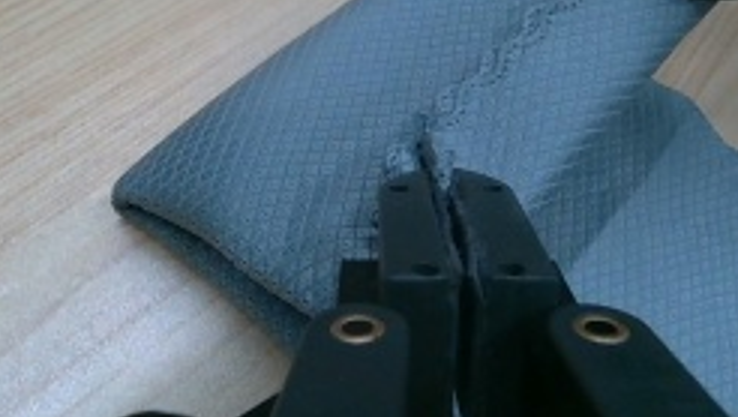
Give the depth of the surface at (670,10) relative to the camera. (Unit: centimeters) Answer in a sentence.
The surface at (670,10) appears at a camera distance of 12.2 cm.
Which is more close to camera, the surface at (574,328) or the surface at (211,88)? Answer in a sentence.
The nearer to the camera, of the surface at (574,328) and the surface at (211,88), is the surface at (574,328).
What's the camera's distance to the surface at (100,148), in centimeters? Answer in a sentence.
The z-distance from the camera to the surface at (100,148) is 15.0 cm.
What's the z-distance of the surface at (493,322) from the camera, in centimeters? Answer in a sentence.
The z-distance from the camera to the surface at (493,322) is 7.6 cm.
